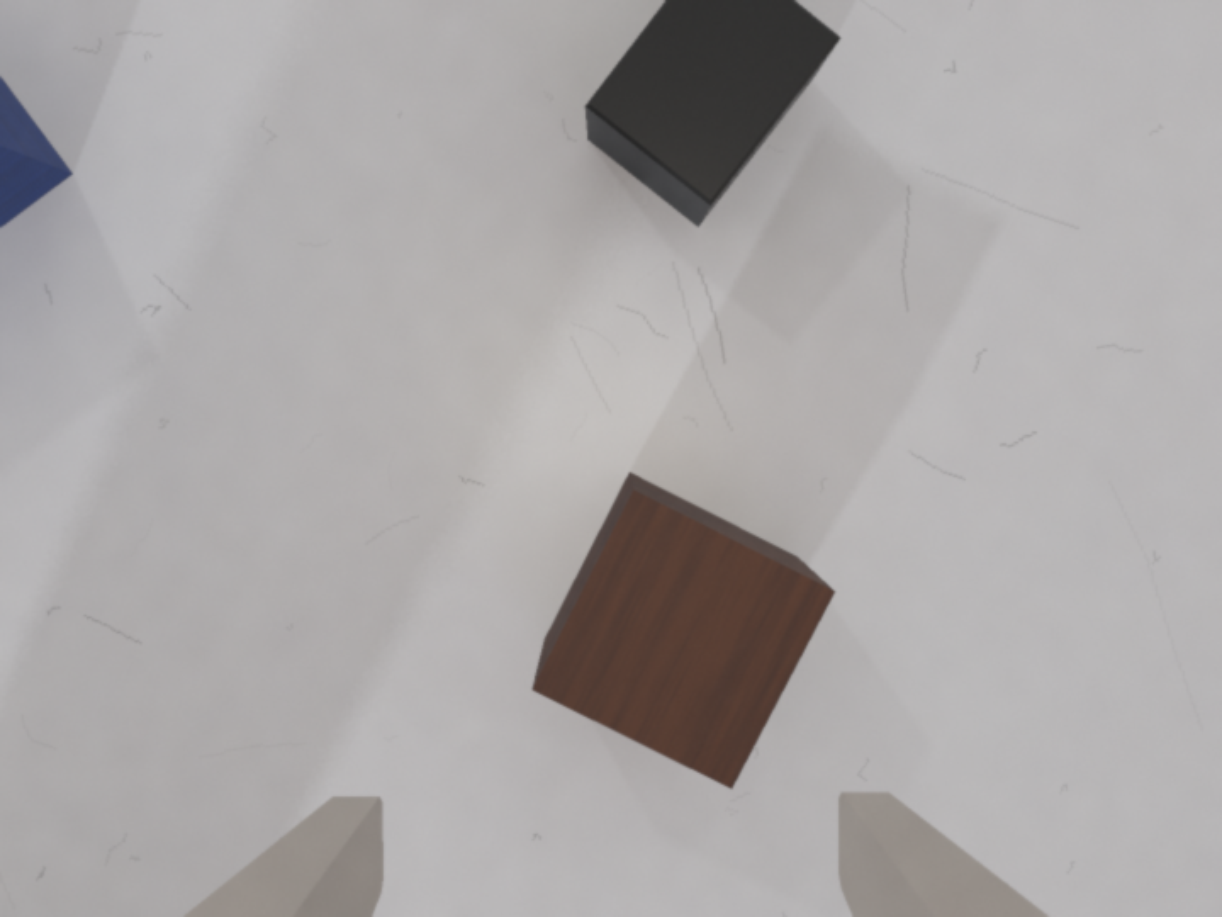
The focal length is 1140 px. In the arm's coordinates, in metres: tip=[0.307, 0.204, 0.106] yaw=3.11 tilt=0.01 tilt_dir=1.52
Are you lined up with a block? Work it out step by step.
Block: at (681, 630)
Spot straight below the gripper: (609, 628)
Offset right in the image: about 0.016 m
Offset up in the image: about 0.000 m
Image right, in the arm's axes = (cos(yaw), sin(yaw)) = (cos(3.11), sin(3.11)) = (-1.000, 0.032)
Image up, in the arm's axes = (-sin(yaw), cos(yaw)) = (-0.032, -1.000)
Move = offset right * image right + offset up * image up = 0.016 * (-1.000, 0.032) + 0.000 * (-0.032, -1.000) = (-0.016, 0.001) m
New position = tip + move = (0.307, 0.204) + (-0.016, 0.001) = (0.291, 0.205) m
Length of the move = sqrt((-0.016)^2 + 0.001^2) = 0.016 m
Lined up (within 0.02 m)? 0.016 < 0.02, so yes
